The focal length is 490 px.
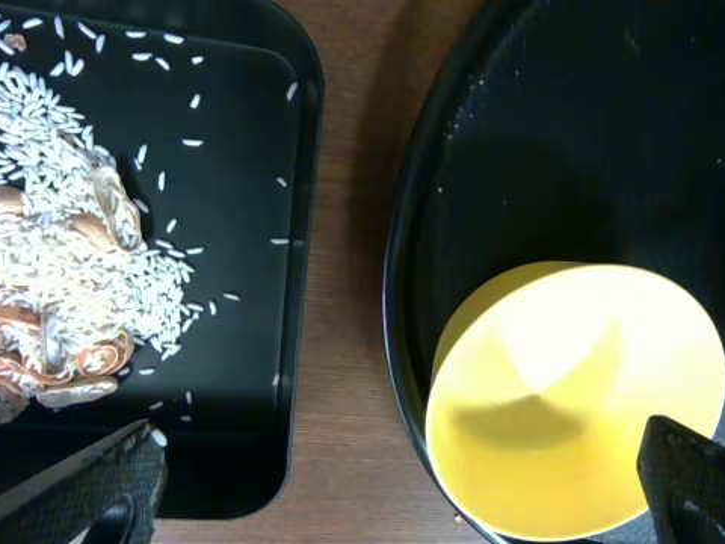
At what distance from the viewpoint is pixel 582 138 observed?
0.647 feet

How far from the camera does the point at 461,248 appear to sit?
209mm

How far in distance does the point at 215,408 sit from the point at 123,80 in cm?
13.9

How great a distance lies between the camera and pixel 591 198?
20.5 cm

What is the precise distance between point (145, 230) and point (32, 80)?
64mm

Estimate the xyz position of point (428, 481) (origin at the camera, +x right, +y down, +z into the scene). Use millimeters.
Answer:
(34, 107, 247)

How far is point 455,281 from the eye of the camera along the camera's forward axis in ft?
0.70

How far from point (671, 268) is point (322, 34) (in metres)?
0.18

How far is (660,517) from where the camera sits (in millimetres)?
84

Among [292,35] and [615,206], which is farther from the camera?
[615,206]

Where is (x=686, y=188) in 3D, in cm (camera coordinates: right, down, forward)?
(14.4, -3.7, 20.5)

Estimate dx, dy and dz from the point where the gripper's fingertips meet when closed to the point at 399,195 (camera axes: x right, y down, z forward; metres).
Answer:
(0.007, -0.063, 0.089)

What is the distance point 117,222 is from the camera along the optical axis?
0.650 ft

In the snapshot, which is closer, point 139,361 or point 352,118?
point 352,118

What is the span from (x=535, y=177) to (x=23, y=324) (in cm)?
21.4

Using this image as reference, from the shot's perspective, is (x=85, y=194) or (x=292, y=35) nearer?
(x=292, y=35)

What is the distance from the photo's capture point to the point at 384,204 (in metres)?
0.20

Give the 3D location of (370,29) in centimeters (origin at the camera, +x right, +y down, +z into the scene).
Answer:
(0.3, -9.2, 18.6)

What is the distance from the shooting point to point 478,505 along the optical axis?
0.18 m

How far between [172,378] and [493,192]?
0.524 ft

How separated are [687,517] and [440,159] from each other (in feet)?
0.49

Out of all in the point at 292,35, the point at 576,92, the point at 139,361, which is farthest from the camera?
the point at 139,361

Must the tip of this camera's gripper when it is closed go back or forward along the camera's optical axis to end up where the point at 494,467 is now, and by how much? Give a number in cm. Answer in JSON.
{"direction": "forward", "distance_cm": 10.7}

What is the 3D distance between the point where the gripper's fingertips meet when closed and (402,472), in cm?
16.4

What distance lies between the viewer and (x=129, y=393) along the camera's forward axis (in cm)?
22.2

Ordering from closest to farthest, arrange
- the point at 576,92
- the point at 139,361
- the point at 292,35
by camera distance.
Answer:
the point at 292,35 < the point at 576,92 < the point at 139,361

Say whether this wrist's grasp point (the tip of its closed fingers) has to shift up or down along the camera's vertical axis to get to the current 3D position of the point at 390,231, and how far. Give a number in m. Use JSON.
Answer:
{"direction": "up", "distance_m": 0.049}
